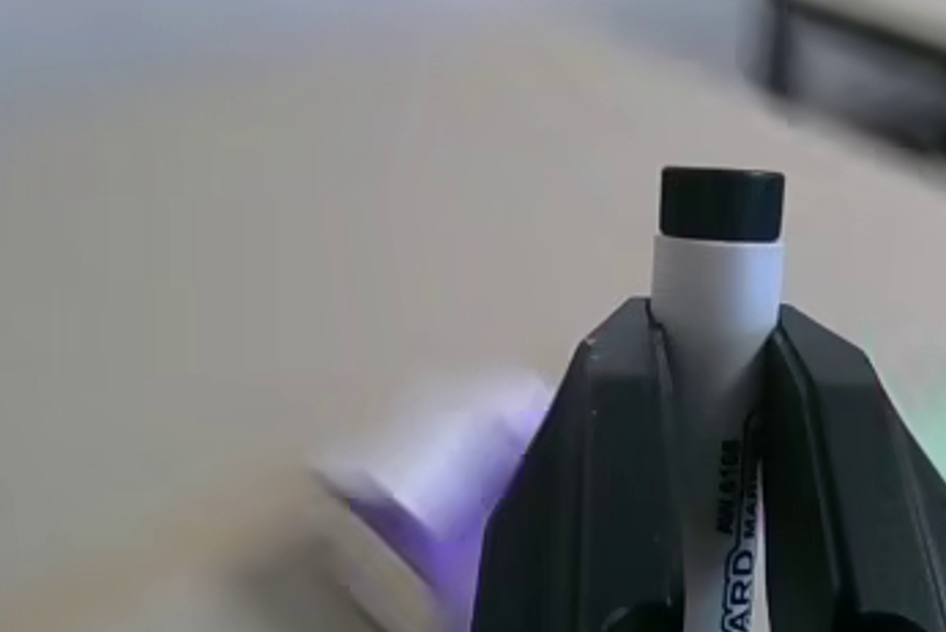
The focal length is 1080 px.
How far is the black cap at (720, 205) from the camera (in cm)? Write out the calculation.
Actual span ≈ 1.4 cm
Endpoints: (660, 205), (783, 205)
Span in the image = 783 − 660 = 123 px
Depth = focal length × actual span / span in the image = 1080 × 1.4 / 123 = 12.3 cm
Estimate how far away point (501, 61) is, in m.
1.08
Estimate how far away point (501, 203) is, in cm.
83.0
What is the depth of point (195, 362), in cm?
63.0
